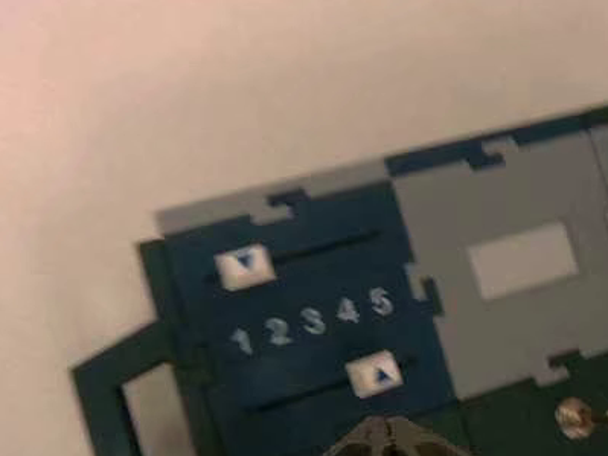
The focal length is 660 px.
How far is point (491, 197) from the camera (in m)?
0.296
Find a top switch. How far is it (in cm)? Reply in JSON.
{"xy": [246, 269], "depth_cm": 26.7}
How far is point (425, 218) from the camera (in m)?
0.290
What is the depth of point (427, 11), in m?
0.374
